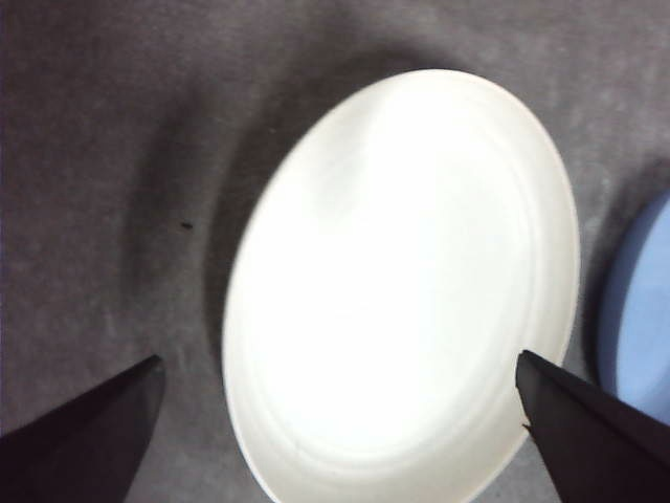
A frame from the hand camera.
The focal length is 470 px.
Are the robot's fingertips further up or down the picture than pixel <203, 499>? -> Up
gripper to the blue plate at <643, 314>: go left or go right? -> Right
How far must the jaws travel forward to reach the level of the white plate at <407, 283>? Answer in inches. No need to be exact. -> 4 in
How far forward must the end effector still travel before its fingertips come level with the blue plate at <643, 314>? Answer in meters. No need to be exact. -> 0.21 m
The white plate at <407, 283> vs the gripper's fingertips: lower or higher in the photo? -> Higher
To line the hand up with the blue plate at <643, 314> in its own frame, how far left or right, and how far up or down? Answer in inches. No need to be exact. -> Right 9 in, down 4 in
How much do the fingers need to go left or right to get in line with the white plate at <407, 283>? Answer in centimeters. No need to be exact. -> Right 3 cm
